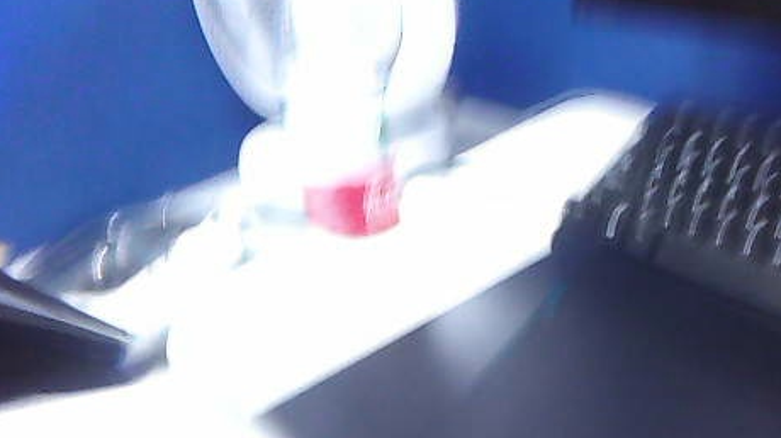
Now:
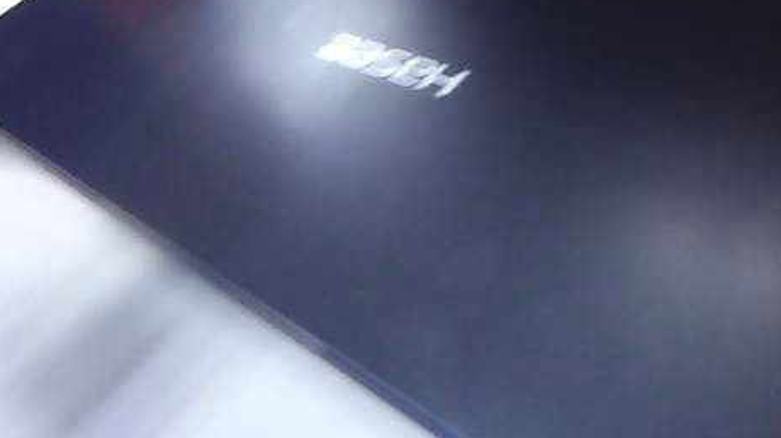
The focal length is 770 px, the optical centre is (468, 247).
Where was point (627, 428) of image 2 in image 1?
out of view
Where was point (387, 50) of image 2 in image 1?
out of view
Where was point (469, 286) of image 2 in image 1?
out of view
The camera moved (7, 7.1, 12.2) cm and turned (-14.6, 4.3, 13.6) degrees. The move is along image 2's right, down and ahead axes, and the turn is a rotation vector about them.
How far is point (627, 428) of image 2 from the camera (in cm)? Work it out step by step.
Match in image 1: out of view, so can't triangulate
Estimated depth ~ 13.3 cm
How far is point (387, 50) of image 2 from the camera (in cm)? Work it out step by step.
Match in image 1: out of view, so can't triangulate
Estimated depth ~ 22.8 cm
